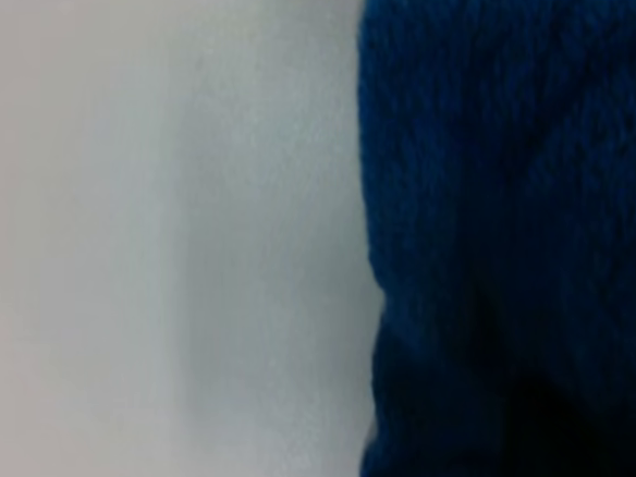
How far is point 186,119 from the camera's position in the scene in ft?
0.391

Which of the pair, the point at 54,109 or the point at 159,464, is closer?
the point at 54,109

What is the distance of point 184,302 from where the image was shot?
130mm

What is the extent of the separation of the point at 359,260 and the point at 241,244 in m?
0.023

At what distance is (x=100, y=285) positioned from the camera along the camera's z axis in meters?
0.128

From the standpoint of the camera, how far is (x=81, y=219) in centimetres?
12.4

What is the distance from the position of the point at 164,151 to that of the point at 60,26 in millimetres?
27

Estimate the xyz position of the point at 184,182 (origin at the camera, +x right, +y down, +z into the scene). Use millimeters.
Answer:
(-25, -10, 123)

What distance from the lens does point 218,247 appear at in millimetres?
126

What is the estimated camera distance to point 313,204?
12.4 centimetres

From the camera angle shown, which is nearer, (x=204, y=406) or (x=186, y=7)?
(x=186, y=7)

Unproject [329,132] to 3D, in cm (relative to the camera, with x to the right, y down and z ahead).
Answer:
(0.2, -1.9, 12.0)

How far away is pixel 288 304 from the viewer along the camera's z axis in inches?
5.11

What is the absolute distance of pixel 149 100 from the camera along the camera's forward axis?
0.388 feet

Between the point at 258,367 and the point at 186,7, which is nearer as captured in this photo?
the point at 186,7

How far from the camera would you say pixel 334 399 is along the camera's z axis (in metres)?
0.136

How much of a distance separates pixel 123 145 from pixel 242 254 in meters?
0.029

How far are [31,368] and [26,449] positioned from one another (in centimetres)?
1.9

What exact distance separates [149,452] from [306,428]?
0.110ft

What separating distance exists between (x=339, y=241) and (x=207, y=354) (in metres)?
0.035

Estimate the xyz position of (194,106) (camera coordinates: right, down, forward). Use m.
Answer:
(-0.022, -0.024, 0.119)
